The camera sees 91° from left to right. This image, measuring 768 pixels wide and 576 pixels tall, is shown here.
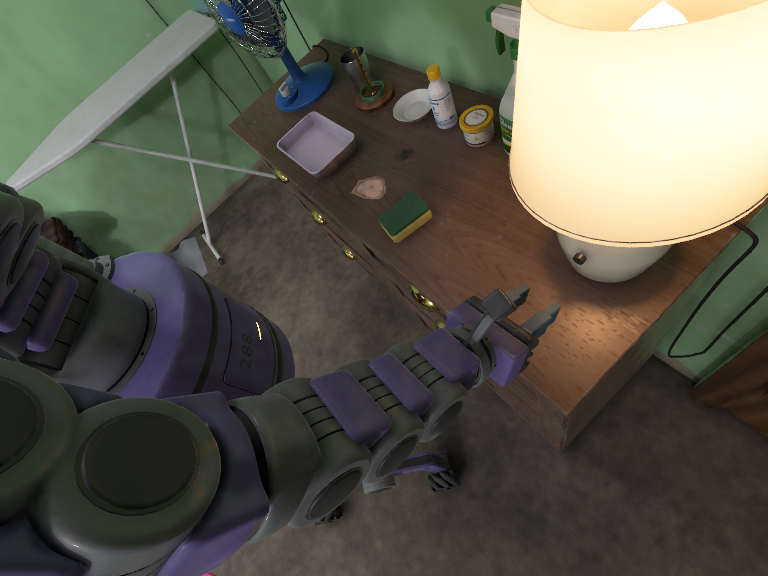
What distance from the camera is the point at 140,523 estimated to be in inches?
6.32

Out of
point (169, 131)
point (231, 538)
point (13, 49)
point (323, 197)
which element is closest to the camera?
point (231, 538)

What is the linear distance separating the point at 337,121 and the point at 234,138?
1.573m

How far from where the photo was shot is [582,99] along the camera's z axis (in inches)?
11.41

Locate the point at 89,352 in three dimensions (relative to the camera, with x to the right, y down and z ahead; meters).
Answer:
(-0.343, 0.075, 0.441)

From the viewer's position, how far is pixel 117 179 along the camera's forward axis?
207.4cm

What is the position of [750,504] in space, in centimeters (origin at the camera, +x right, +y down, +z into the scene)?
(94.9, 56.1, 98.0)

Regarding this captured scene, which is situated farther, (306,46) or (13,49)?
(13,49)

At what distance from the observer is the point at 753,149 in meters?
0.290

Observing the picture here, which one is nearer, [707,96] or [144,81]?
[707,96]

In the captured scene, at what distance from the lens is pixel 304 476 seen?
0.241 m

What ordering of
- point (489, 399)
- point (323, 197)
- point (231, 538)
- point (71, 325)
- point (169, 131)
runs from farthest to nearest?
point (169, 131) > point (489, 399) > point (323, 197) > point (71, 325) > point (231, 538)

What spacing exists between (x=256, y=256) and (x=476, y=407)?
4.753 ft

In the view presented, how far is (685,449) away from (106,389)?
4.555 ft

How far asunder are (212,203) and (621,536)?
2.592 metres

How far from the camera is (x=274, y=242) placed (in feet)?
7.005

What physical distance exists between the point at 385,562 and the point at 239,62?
246.3 centimetres

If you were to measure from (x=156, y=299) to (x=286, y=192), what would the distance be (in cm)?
189.0

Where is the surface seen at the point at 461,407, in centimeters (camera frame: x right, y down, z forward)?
(7.6, 11.8, 37.3)

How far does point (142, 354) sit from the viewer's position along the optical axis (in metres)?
0.486

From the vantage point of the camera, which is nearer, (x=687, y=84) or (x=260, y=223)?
(x=687, y=84)

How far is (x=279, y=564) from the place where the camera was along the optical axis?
1.342m

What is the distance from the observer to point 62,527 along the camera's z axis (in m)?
0.147
